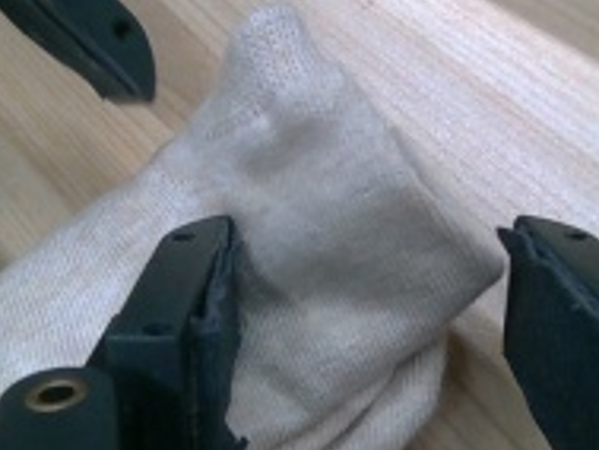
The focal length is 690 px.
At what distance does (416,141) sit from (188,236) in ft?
0.212

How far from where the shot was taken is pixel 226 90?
8.7 centimetres

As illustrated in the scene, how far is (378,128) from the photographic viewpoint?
78 millimetres

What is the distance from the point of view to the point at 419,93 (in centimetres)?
13.9

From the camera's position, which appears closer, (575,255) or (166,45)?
(575,255)

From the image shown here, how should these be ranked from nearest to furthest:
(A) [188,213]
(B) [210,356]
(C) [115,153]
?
(B) [210,356]
(A) [188,213]
(C) [115,153]

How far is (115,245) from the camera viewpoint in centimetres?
9.5

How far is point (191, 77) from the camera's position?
0.153 metres

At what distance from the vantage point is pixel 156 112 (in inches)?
5.93

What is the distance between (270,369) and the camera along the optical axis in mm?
85

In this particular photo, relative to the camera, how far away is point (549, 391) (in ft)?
0.262

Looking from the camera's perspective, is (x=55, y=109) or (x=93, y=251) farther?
(x=55, y=109)

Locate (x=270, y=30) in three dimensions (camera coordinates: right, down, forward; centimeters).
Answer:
(-0.3, -2.3, 8.1)

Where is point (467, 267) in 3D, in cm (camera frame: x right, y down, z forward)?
(2.0, 0.5, 8.0)

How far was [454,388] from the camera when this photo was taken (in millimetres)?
114

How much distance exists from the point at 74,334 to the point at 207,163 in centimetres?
2.8

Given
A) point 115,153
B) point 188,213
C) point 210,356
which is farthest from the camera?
point 115,153

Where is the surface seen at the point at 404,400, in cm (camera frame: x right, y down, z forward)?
(1.4, 2.3, 9.1)

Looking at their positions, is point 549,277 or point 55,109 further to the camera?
point 55,109

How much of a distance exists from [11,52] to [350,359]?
0.128 meters

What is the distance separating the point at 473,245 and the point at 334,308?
0.72 inches

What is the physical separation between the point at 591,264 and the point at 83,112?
11.6 cm

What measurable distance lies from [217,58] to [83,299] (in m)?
0.077
